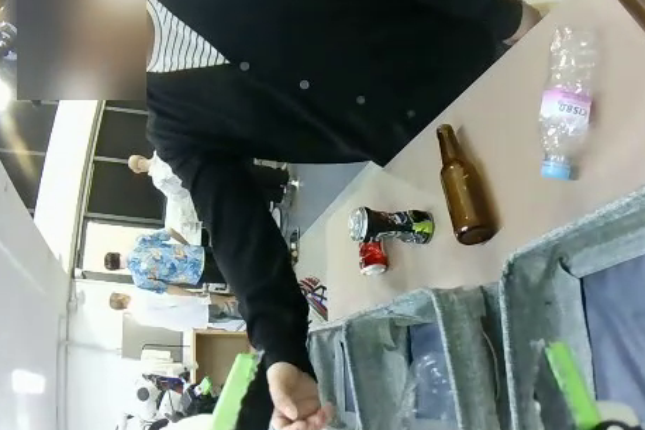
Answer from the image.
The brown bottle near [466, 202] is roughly 4.9 centimetres across.
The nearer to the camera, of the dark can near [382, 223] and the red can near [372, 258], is the dark can.
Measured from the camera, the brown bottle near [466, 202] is 67.2 centimetres away.
